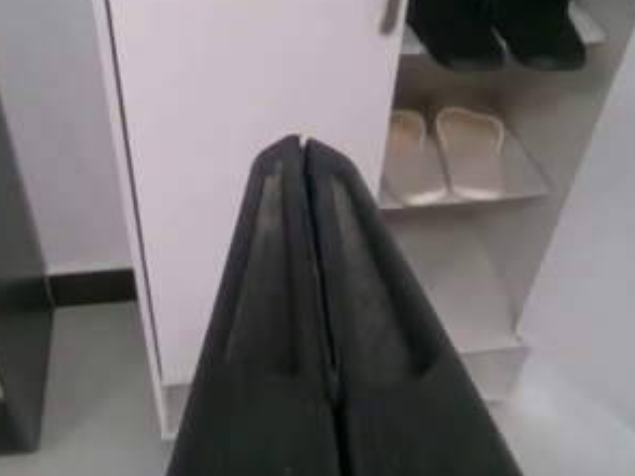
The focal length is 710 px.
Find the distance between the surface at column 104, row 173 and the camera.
Along the camera's viewing axis, the surface at column 104, row 173 is 96.9 centimetres out.
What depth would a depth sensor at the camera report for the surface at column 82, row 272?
The surface at column 82, row 272 has a depth from the camera of 109.3 centimetres.
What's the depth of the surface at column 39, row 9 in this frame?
The estimated depth of the surface at column 39, row 9 from the camera is 79.3 centimetres.
